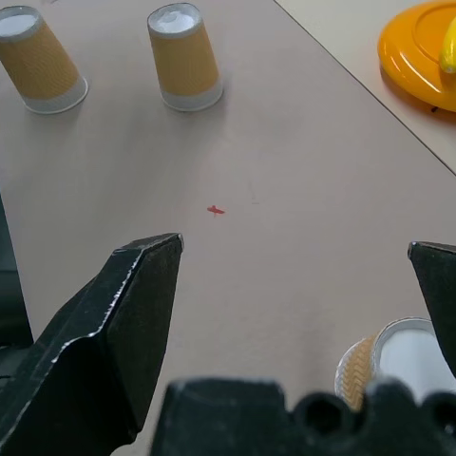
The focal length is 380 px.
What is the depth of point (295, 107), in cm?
41.9
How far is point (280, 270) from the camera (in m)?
0.313
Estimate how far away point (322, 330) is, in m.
0.287
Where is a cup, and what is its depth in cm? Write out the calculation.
Pixel: (49, 85)
Edge pixels: (9, 75), (59, 42)
Apparent span = sqrt((59 - 9)^2 + (75 - 42)^2) = 60 px
True span: about 6.0 cm
Depth = focal length * true span / apparent span = 380 * 6.0 / 60 = 38.0 cm
